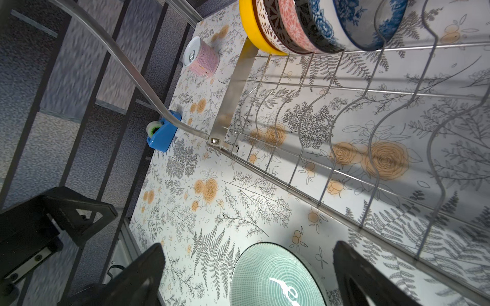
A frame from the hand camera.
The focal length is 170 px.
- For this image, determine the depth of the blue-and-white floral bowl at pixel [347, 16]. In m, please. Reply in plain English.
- The camera sees the blue-and-white floral bowl at pixel [347, 16] at a depth of 0.202 m.
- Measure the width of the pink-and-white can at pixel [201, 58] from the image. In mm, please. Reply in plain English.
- The true width of the pink-and-white can at pixel [201, 58] is 95 mm.
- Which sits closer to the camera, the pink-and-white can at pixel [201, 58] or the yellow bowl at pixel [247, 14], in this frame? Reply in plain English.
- Of the pink-and-white can at pixel [201, 58] and the yellow bowl at pixel [247, 14], the shallower in depth is the yellow bowl.
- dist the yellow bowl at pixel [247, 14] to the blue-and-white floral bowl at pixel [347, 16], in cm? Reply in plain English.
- The 3D distance between the yellow bowl at pixel [247, 14] and the blue-and-white floral bowl at pixel [347, 16] comes to 11.9 cm.
